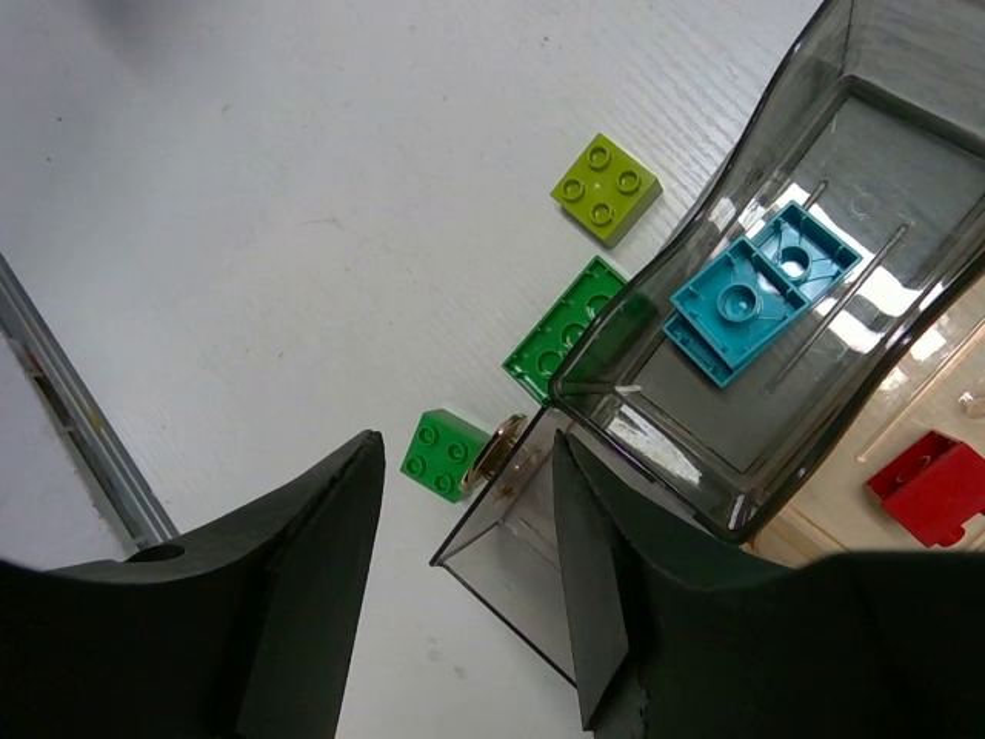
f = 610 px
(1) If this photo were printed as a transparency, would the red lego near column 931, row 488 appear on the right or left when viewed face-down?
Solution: left
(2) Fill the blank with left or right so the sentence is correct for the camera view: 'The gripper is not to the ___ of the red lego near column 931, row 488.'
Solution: right
